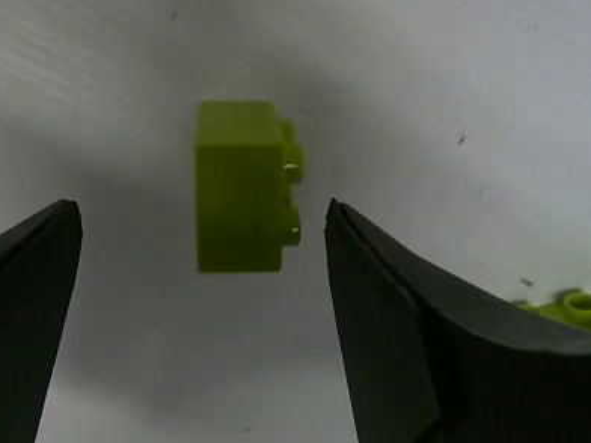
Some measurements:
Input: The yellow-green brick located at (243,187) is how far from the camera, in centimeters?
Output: About 12.5 centimeters
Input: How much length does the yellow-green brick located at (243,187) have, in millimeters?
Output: About 42 millimeters
